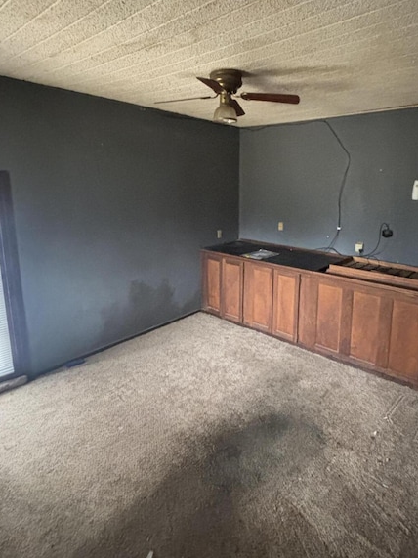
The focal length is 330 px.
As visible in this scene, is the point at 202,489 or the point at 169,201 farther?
the point at 169,201

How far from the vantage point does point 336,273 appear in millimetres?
3376

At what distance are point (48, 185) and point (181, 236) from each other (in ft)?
5.36

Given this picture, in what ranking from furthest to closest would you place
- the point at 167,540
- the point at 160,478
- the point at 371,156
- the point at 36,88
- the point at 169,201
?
the point at 169,201, the point at 371,156, the point at 36,88, the point at 160,478, the point at 167,540

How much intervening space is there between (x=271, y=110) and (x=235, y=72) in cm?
128

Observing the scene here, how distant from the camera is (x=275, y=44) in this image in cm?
171

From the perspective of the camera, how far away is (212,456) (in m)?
2.34

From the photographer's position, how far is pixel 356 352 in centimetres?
325

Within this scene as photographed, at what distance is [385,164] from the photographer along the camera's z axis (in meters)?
3.29

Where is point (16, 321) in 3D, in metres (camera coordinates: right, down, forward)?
(-1.66, 0.34, 3.15)

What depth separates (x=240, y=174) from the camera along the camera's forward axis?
4.71 metres

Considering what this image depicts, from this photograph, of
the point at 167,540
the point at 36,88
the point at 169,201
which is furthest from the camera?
the point at 169,201

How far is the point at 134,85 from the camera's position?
8.89ft

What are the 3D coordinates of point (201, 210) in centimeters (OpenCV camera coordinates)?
(-7, -95, 437)

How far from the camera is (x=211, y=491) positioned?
210 centimetres

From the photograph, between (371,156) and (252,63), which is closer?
(252,63)

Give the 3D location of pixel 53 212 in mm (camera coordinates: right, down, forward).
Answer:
(-1394, -636, 3115)

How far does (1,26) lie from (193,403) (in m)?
2.79

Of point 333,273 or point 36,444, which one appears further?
point 333,273

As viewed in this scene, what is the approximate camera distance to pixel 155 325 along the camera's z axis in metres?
4.25

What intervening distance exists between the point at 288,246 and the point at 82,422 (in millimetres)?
3059

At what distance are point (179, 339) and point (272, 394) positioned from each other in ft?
4.58

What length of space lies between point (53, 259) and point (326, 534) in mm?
2897
